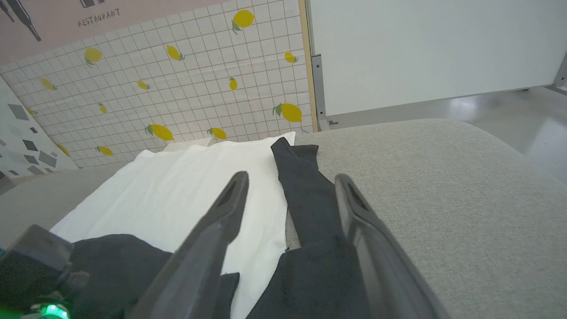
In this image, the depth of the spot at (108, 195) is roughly 360 millimetres.
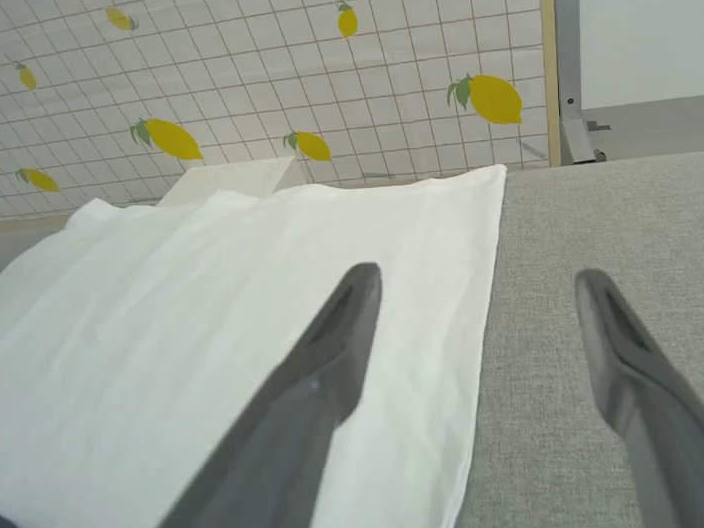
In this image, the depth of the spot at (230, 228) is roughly 363 millimetres.
